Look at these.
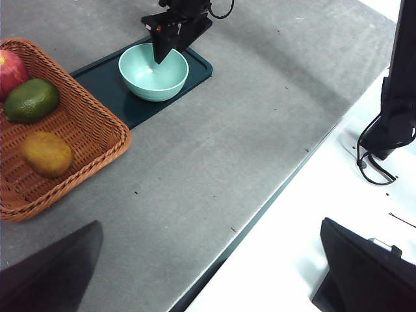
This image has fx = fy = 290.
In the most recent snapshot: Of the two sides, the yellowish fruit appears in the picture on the left.
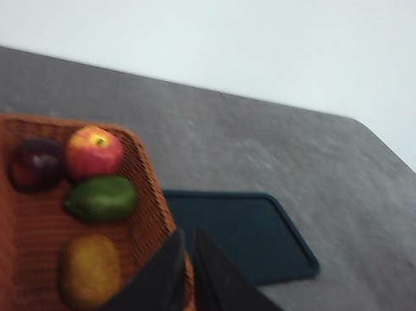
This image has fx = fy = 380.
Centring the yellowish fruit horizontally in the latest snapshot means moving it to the right.
